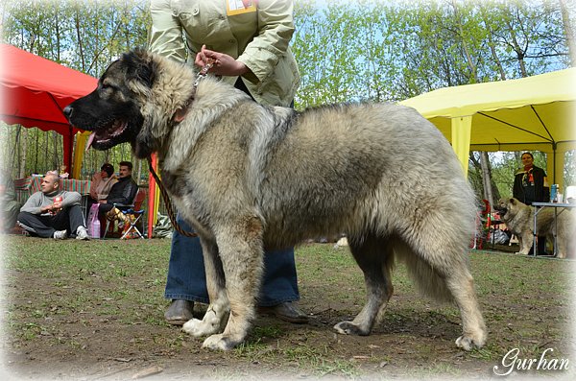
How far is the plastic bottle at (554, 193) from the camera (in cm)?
1102.3
